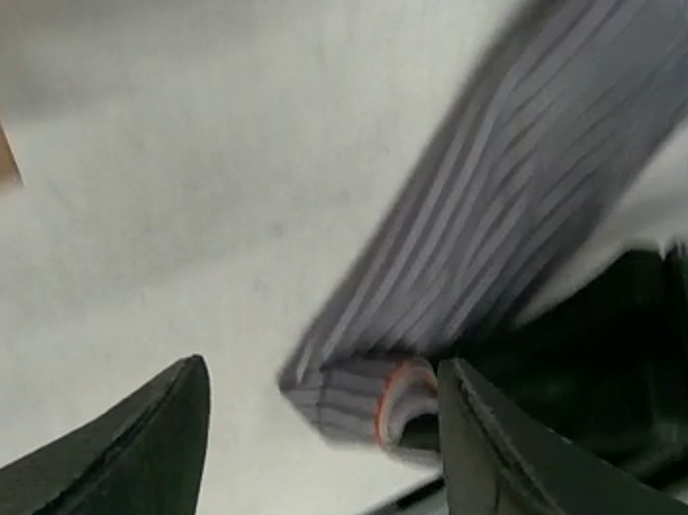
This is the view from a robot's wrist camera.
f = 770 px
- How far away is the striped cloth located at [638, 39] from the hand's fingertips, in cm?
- About 16.0cm straight-line.
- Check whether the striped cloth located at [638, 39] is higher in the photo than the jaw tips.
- Yes.
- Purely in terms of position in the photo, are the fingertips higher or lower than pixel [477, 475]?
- In the photo, the fingertips appear higher than pixel [477, 475].
